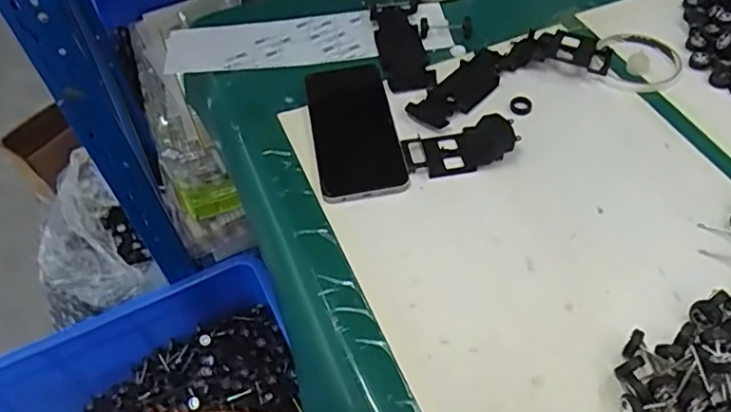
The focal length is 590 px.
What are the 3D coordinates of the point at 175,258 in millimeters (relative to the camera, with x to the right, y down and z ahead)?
(-318, 88, 1005)

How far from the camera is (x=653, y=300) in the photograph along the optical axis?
1.378 feet

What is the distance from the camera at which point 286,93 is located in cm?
58.1

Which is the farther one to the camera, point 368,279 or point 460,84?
point 460,84

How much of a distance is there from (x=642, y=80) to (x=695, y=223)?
0.171 metres

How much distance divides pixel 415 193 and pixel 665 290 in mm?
203

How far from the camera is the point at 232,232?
98.6 centimetres

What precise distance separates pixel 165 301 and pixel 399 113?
23.82 inches

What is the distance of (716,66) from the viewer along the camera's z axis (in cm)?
56.0

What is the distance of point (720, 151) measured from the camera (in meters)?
0.508

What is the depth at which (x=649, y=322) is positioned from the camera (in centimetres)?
40.8

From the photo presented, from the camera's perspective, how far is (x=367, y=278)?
444 mm

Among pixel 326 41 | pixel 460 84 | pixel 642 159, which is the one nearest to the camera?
pixel 642 159

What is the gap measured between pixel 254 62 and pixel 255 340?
55.5cm

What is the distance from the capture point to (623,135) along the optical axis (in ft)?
1.725

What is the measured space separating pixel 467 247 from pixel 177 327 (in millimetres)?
720

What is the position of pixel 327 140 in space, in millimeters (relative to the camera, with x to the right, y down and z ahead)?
(-34, -58, 530)

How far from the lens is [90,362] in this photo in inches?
39.78

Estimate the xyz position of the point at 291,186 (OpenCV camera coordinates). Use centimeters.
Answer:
(-6.3, -1.7, 51.2)

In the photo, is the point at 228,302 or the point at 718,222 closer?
the point at 718,222

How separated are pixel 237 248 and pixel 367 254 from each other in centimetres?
60.2

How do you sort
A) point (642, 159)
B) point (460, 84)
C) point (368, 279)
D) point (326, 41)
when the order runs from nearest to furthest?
1. point (368, 279)
2. point (642, 159)
3. point (460, 84)
4. point (326, 41)

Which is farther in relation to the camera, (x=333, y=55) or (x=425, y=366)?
(x=333, y=55)
